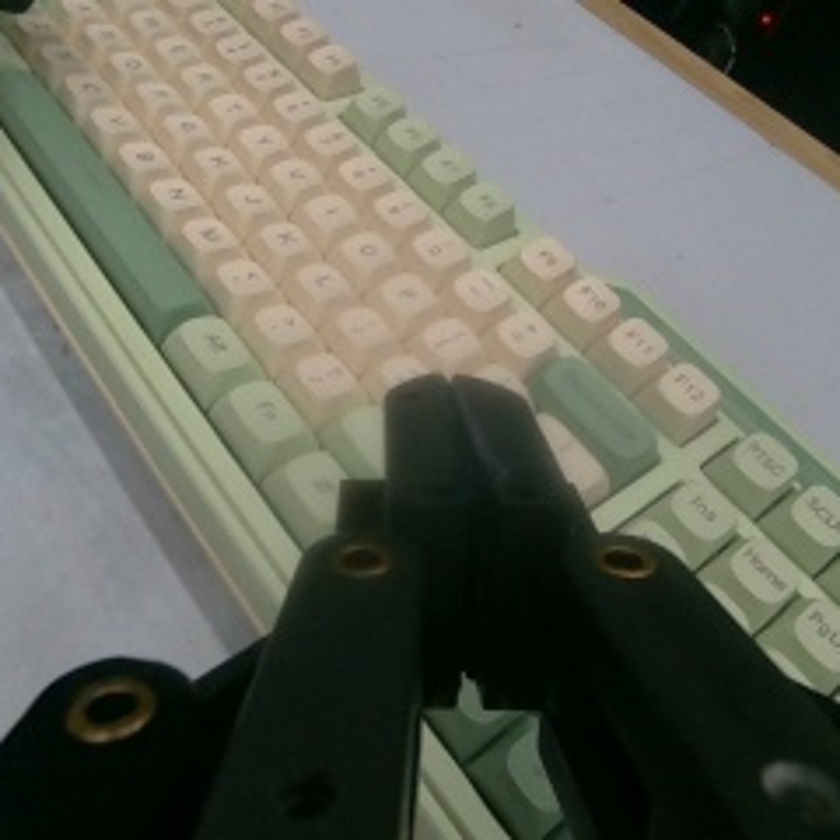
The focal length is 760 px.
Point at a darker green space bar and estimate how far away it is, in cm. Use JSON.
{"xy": [148, 274], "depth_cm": 19.6}
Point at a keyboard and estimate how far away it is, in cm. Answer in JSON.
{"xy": [278, 253], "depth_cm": 21.1}
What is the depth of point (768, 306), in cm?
31.4
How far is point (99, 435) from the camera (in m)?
0.20
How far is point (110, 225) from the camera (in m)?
0.20
